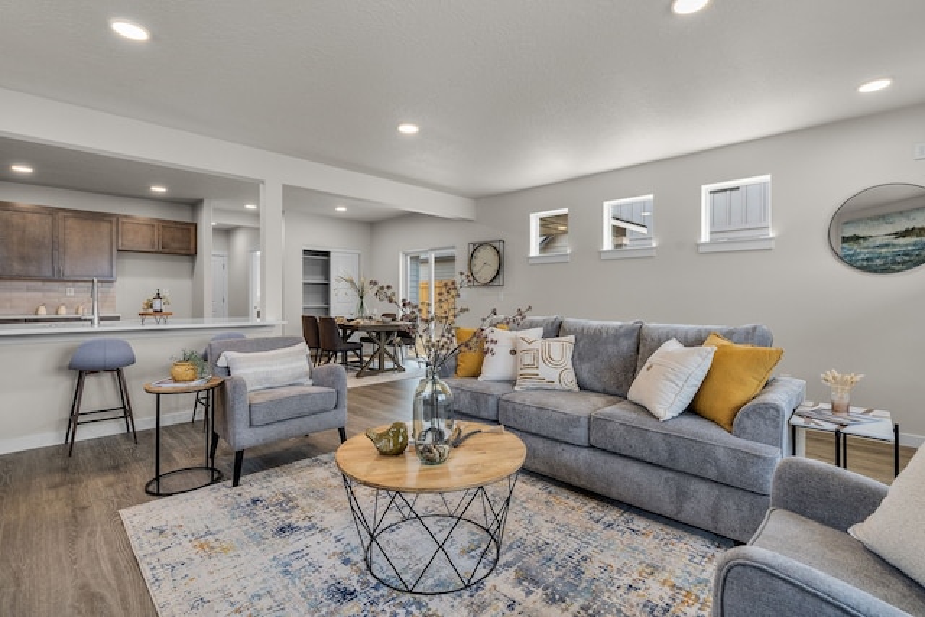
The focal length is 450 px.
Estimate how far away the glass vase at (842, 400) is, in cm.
226.6
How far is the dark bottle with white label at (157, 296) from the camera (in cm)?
424.4
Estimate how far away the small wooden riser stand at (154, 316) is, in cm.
428.9
